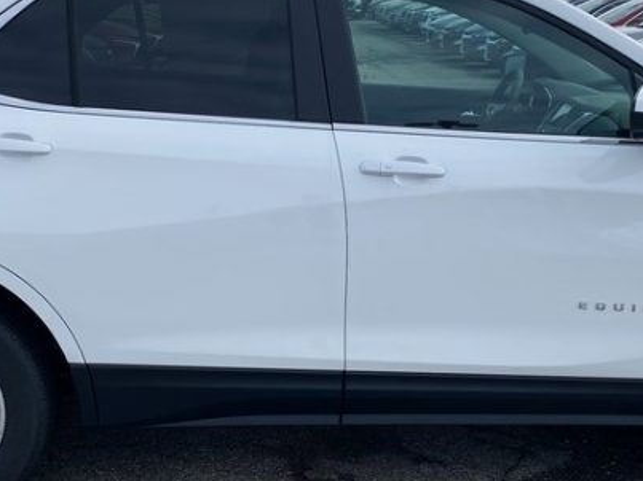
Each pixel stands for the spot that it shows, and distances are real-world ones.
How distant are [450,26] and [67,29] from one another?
123cm

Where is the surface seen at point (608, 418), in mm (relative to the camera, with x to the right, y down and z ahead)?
(961, 595, 3770)

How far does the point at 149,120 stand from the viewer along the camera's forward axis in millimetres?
3591

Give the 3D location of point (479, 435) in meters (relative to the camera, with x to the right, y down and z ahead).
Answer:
(0.64, 0.79, 4.54)

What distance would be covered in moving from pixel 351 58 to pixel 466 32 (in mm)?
406

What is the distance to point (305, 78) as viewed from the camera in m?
3.64

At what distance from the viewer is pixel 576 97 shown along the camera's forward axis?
12.1 feet

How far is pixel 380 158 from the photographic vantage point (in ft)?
11.6

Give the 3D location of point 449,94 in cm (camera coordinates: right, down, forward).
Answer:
(41, -47, 369)

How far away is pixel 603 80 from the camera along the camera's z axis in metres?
3.69

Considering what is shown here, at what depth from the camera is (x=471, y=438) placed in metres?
4.50

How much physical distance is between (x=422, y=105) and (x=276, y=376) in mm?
985

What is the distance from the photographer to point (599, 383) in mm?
3688

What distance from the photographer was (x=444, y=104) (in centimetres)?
367

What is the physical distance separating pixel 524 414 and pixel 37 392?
157 centimetres

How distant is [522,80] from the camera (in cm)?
369

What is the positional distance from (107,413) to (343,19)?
4.88ft

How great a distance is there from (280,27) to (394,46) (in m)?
0.38
